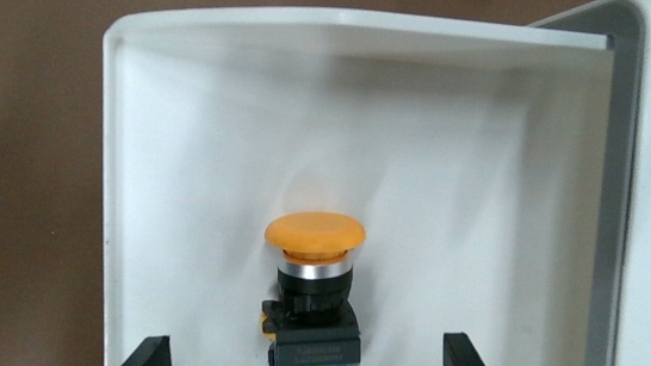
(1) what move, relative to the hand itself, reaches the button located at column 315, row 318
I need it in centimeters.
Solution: 0.2 cm right, 0.3 cm up, 1.4 cm forward.
